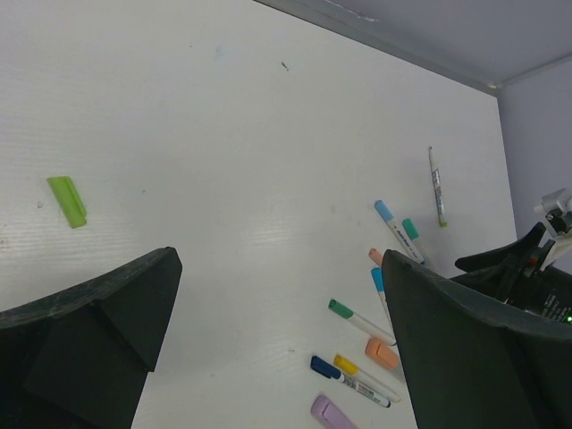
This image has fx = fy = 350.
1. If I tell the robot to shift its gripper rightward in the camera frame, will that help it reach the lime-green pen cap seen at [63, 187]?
No.
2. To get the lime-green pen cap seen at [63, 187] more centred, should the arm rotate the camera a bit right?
No.
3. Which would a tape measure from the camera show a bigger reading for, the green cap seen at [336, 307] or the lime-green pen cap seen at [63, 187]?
The green cap.
